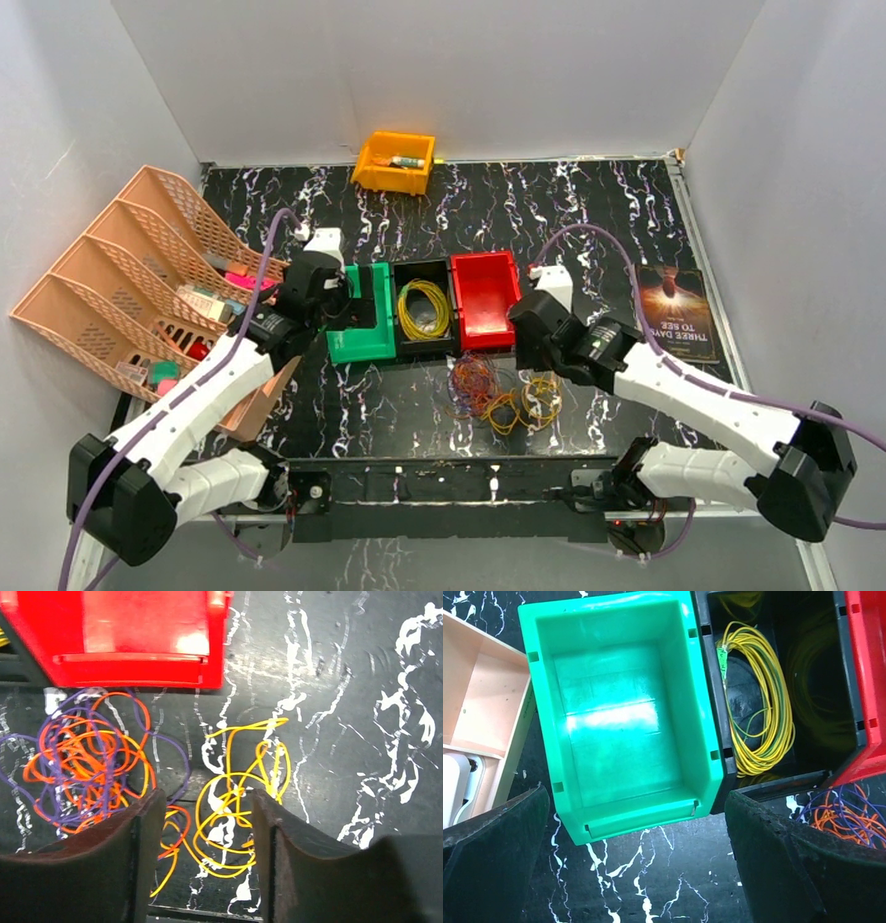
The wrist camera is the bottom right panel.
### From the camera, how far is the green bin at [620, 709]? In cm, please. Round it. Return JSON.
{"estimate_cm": 28}

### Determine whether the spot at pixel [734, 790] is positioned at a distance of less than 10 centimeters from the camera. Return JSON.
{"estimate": false}

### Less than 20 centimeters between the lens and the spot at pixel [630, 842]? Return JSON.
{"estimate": false}

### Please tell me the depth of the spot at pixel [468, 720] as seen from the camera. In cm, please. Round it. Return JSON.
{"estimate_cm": 25}

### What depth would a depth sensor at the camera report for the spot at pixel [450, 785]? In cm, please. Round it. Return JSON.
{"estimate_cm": 20}

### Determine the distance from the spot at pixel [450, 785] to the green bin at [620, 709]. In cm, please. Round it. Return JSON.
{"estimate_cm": 15}

